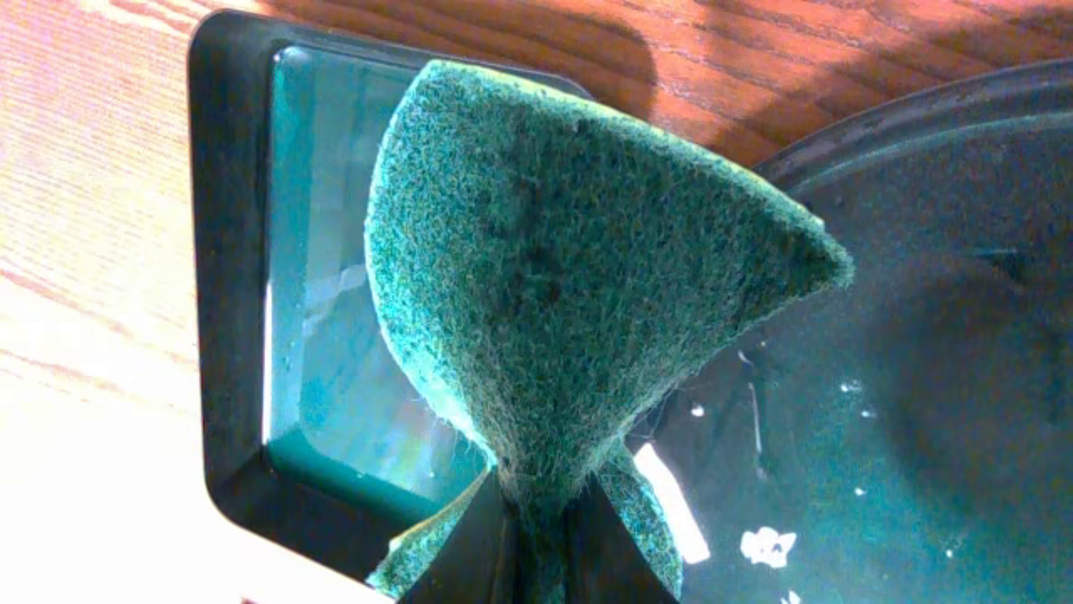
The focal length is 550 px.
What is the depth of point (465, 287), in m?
0.080
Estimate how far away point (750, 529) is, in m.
0.256
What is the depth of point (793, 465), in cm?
24.1
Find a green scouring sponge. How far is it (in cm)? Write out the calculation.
Position in the image: (582, 250)
Endpoints: (405, 369), (678, 139)
Size in the image = √((678 - 405)² + (369 - 139)²) = 357 px
Real size ≈ 5.4 cm
Depth = focal length × real size / size in the image = 550 × 5.4 / 357 = 8.3 cm
